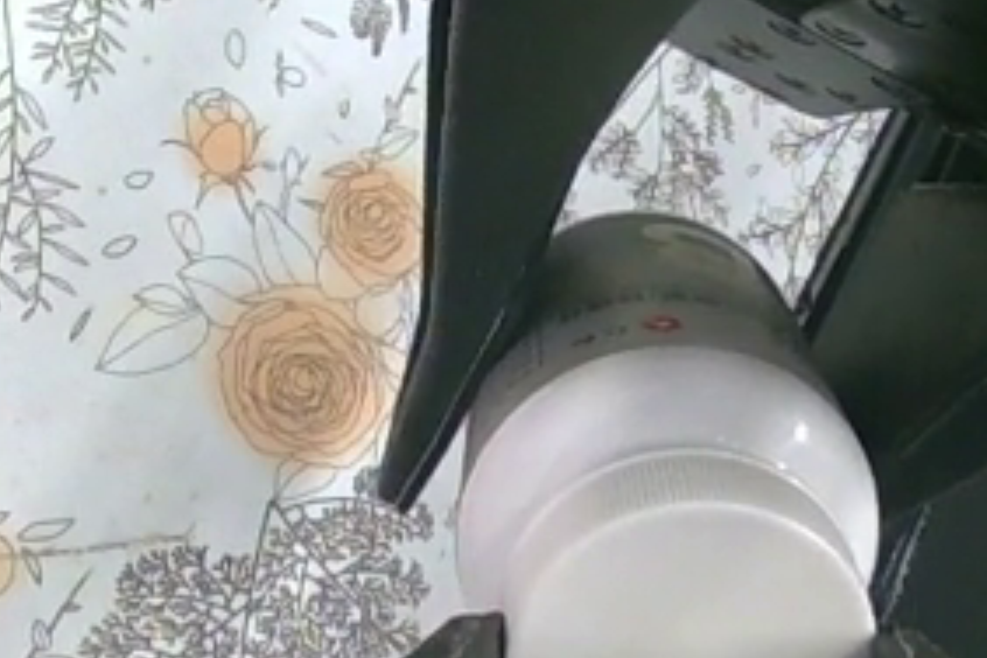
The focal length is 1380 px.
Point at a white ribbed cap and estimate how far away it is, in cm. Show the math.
Location: (684, 600)
Endpoints: (509, 633), (873, 633)
Span in pixels = 873 − 509 = 364 px
True span ≈ 3.7 cm
Distance from the camera = focal length × true span / span in pixels = 1380 × 3.7 / 364 = 14.0 cm
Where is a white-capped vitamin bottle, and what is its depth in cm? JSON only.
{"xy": [670, 491], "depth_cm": 13.6}
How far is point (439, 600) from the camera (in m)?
0.325
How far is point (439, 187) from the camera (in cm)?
15.8
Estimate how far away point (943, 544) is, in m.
0.437
